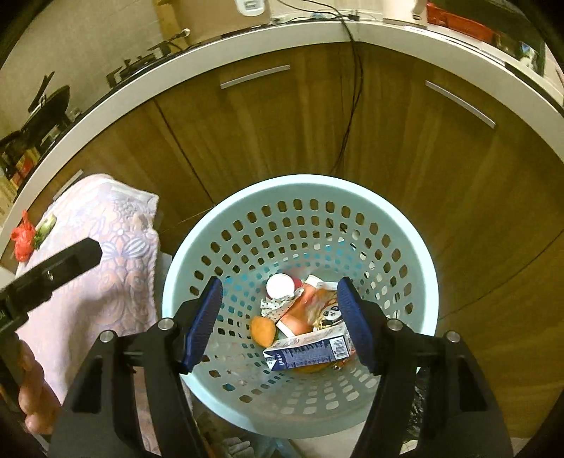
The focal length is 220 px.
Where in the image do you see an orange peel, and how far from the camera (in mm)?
[263, 331], 329 mm

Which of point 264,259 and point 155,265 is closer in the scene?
point 155,265

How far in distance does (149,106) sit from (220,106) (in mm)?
145

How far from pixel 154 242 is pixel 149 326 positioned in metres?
0.10

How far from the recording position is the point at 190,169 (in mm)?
459

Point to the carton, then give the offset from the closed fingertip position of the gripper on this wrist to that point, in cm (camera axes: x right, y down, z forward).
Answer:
[307,354], offset (3.5, 14.3, 14.4)

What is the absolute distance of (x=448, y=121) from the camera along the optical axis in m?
0.25

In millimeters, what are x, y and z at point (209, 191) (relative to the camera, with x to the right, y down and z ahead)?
(-185, -95, 527)

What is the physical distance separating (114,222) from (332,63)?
1.620 ft

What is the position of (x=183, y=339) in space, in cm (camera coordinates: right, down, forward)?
(-3.7, 4.1, 6.8)

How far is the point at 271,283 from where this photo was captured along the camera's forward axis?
1.206 ft

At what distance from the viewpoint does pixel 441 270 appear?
0.41m

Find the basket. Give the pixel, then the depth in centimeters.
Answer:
[416, 247], 17.4 centimeters

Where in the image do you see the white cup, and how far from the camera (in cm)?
(280, 285), 36.5 cm

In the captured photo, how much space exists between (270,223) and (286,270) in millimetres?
118

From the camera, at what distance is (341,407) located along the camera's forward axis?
0.14 m

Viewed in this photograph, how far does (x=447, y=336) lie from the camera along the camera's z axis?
0.06 meters

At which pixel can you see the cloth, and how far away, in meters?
(116,240), 0.195 meters

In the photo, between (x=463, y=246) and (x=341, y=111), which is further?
(x=341, y=111)

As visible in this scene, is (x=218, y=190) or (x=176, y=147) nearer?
(x=176, y=147)

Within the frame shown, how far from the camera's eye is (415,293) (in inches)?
6.56

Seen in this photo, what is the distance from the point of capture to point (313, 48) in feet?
1.05

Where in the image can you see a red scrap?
(23, 240)
